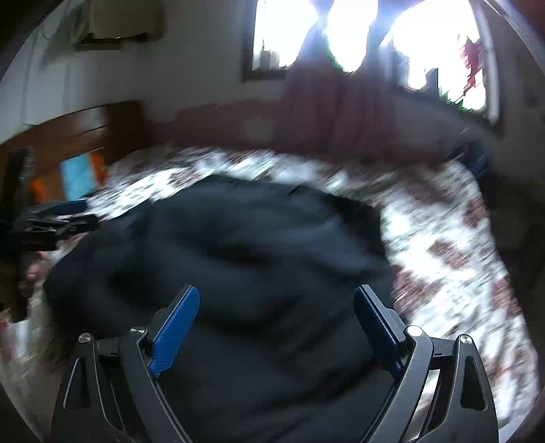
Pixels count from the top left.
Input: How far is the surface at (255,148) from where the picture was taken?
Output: 120.4cm
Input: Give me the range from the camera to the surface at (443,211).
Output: 63.6cm
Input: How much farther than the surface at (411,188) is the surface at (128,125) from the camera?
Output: 35.8cm
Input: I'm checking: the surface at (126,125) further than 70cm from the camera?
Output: yes
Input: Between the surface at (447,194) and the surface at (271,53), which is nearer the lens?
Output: the surface at (447,194)
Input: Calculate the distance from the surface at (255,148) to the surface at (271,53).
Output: 63.7cm
